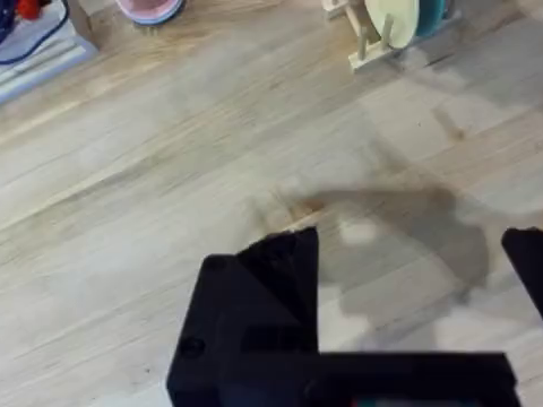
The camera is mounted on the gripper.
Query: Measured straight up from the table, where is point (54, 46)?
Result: 2.7 centimetres.
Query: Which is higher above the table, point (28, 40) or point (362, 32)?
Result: Point (28, 40).
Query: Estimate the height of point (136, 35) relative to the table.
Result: 0.0 centimetres.
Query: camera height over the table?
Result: 44.1 centimetres.
